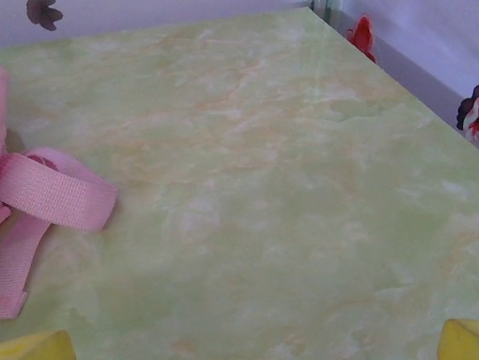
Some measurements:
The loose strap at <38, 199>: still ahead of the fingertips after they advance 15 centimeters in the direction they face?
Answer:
No.
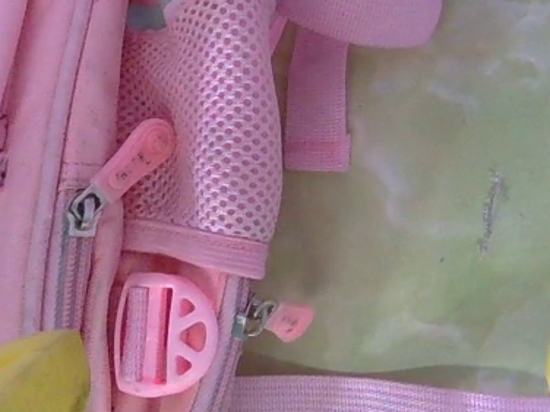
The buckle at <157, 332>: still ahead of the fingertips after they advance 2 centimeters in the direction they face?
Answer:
Yes.
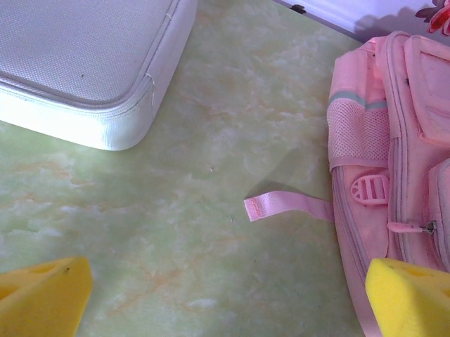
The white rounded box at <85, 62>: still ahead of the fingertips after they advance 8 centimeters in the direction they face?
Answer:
Yes.
